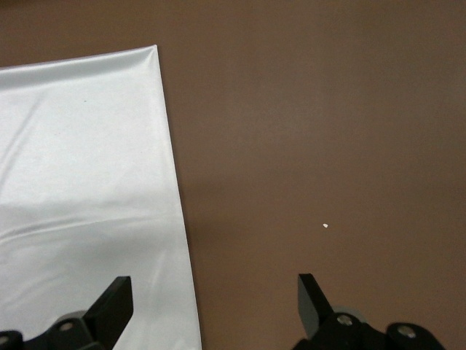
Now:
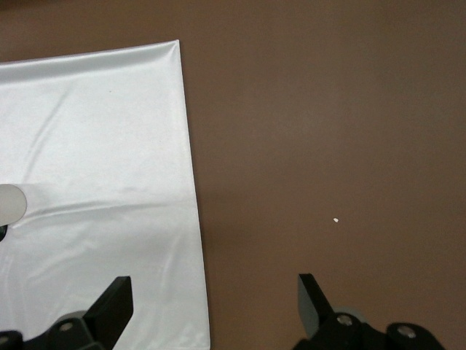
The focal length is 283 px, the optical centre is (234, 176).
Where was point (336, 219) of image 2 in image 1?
[325, 225]
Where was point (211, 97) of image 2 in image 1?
[193, 104]
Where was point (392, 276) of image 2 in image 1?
[382, 278]
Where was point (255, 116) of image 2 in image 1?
[240, 122]
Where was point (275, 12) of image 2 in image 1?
[256, 15]
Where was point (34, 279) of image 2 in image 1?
[10, 304]
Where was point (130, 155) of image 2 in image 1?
[110, 168]
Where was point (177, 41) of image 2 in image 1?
[155, 46]
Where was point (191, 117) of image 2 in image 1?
[172, 126]
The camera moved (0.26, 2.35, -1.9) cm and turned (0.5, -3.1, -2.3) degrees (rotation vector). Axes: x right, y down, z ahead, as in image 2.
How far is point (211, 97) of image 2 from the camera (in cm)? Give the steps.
Same point in image 1: (193, 104)
Lens distortion: small
Corrected for the turn = (193, 104) rotated by (-0.5, 3.1, 2.3) degrees = (211, 106)
Shift in y = 106 − 97 = 9 px, too small to triangulate
Depth by eye ≈ 59.3 cm
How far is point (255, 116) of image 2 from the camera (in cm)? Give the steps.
Same point in image 1: (240, 122)
Lens distortion: small
Corrected for the turn = (240, 122) rotated by (-0.5, 3.1, 2.3) degrees = (257, 125)
Shift in y = 125 − 116 = 9 px, too small to triangulate
Depth by eye ≈ 59.2 cm
